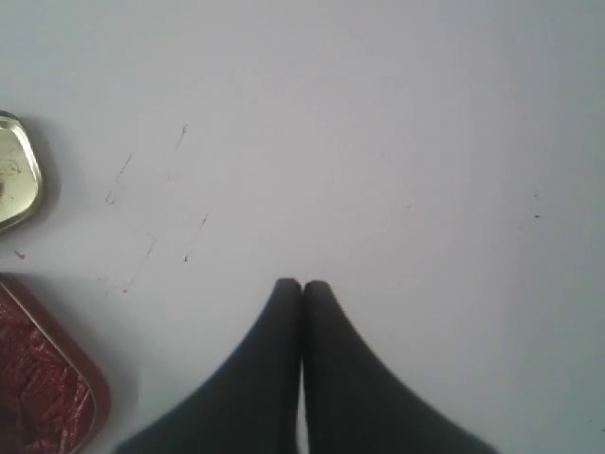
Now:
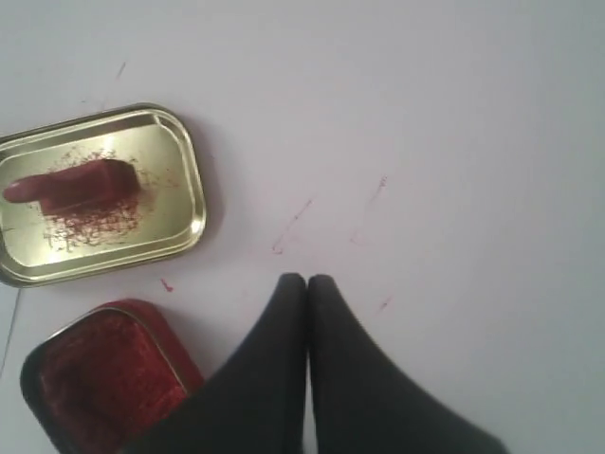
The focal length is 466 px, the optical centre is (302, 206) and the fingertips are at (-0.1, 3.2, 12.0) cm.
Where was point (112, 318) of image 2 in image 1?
out of view
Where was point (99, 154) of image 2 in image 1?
out of view
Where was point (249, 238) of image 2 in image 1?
[85, 197]
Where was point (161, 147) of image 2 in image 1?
[5, 144]
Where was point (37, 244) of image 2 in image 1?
out of view
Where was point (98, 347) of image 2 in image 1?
out of view
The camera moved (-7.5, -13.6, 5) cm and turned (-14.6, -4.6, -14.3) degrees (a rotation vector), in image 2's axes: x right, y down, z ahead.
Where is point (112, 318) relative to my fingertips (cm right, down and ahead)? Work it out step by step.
In image 1: out of view, so can't triangulate
Depth by eye ≈ 25.6 cm
Right of the camera = (x - centre x) · depth / focal length = (112 - 302) · 25.6 / 466 = -10.4 cm
Down from the camera = (y - centre y) · depth / focal length = (318 - 206) · 25.6 / 466 = 6.2 cm
From the fingertips = (right, down, depth) - fingertips = (-10.4, 6.2, 25.6) - (-0.1, 3.2, 12.0) = (-10.3, 3.0, 13.6) cm
Is that point where the fingertips would close? no
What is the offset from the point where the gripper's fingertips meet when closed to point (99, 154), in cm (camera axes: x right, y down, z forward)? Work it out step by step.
In image 1: out of view, so can't triangulate
Depth by eye ≈ 26.5 cm
Right of the camera ≈ -11.4 cm
Down from the camera ≈ -2.9 cm
From the fingertips = (right, down, depth) - fingertips = (-11.4, -2.9, 26.5) - (-0.1, 3.2, 12.0) = (-11.3, -6.1, 14.5) cm
Is that point where the fingertips would close? no
